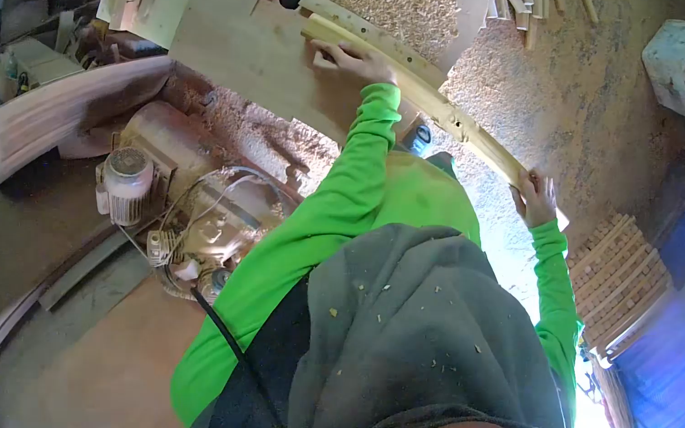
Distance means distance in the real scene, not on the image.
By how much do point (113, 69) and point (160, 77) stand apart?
1.111 feet

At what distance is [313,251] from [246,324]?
4.34 inches

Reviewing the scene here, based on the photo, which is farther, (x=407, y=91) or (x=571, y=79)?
(x=571, y=79)

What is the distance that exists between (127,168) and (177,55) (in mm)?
456

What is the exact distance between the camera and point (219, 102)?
132.5 centimetres

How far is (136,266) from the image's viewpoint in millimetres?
872

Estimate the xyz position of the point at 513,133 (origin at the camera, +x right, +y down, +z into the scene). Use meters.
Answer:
(0.842, -0.393, 1.149)

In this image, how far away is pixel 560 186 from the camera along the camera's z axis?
122.5cm

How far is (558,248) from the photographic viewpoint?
1.359 feet

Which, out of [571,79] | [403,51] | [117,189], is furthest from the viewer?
[571,79]

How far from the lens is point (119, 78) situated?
2.876 feet

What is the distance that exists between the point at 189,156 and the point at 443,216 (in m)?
0.923

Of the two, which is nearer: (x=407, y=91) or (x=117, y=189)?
(x=407, y=91)

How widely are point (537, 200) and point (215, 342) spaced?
0.536 m

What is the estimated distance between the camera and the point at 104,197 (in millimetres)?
727

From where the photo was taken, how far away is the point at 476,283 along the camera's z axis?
0.217 metres

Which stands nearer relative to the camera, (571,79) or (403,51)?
(403,51)

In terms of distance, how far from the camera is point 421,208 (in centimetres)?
41.3

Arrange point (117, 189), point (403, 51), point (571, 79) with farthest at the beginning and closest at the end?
point (571, 79), point (117, 189), point (403, 51)

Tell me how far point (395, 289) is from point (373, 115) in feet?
0.891

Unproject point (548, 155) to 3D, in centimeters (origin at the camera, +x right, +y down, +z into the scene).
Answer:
(108.6, -29.9, 115.5)

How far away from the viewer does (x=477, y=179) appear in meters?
1.322

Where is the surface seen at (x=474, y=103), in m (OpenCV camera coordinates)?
(0.613, -0.513, 1.124)
